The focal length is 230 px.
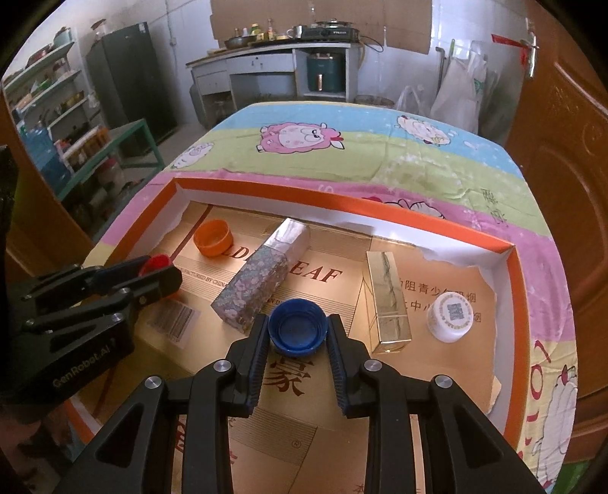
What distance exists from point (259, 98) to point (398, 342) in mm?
2002

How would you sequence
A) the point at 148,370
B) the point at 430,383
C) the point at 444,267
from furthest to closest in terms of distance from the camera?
the point at 444,267 → the point at 148,370 → the point at 430,383

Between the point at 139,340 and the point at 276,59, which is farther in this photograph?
the point at 276,59

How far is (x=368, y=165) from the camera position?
0.232 metres

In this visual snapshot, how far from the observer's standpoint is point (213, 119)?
5.372ft

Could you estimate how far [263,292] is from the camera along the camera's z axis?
0.441ft

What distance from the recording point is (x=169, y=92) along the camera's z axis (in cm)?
179.9

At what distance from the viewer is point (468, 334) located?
116 mm

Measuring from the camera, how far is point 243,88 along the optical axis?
1.395 meters

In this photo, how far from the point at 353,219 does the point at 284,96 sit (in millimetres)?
1822

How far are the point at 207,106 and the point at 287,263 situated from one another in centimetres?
200.7

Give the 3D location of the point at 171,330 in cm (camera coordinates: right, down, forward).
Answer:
(-8.7, 4.7, 13.7)

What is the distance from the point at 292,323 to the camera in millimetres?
123

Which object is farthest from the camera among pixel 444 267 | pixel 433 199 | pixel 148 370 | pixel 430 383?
pixel 433 199

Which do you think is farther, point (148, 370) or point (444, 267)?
point (444, 267)

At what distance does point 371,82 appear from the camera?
131.4 centimetres

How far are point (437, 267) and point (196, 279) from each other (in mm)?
174

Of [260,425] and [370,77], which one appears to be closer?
[260,425]

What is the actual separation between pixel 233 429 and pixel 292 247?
116mm

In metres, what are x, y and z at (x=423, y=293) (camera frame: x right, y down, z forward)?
(0.081, 0.022, 0.138)

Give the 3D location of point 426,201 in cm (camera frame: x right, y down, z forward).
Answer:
(12.0, -5.6, 19.5)

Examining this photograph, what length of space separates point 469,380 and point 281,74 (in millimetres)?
1935

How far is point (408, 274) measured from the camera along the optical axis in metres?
0.148
